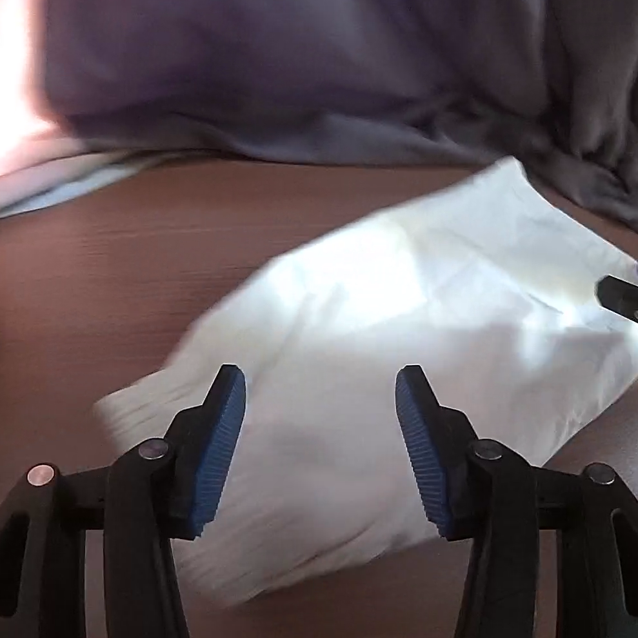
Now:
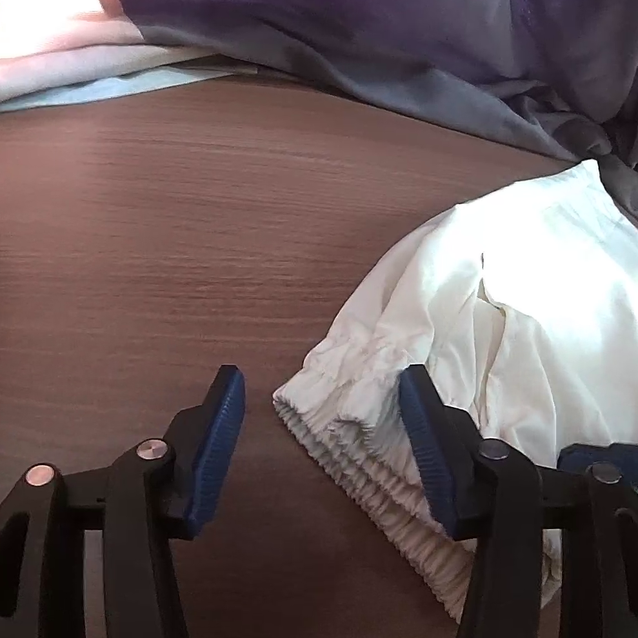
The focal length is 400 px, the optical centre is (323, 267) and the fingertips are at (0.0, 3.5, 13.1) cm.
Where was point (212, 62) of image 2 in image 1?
[140, 155]
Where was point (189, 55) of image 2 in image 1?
[121, 154]
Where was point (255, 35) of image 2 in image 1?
[167, 126]
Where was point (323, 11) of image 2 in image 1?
[215, 92]
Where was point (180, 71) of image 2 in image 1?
[119, 168]
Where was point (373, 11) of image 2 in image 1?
[248, 83]
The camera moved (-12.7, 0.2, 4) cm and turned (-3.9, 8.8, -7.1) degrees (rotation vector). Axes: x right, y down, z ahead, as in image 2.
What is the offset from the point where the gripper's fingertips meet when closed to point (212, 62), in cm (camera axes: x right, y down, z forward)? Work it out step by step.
In image 1: (140, 155)
Lens distortion: too large to triangulate
Estimated depth ~ 27.4 cm
Right of the camera ~ -8.6 cm
Down from the camera ~ -16.1 cm
Offset = (right, down, depth) - fingertips = (-8.6, -16.1, 27.4) - (0.0, 3.5, 13.1) = (-8.6, -19.6, 14.3) cm
Between the fingers? no
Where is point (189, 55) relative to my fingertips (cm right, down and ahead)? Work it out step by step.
In image 1: (121, 154)
Lens distortion: too large to triangulate
Estimated depth ~ 25.6 cm
Right of the camera ~ -10.0 cm
Down from the camera ~ -15.9 cm
Offset = (right, down, depth) - fingertips = (-10.0, -15.9, 25.6) - (0.0, 3.5, 13.1) = (-10.0, -19.4, 12.5) cm
Between the fingers? no
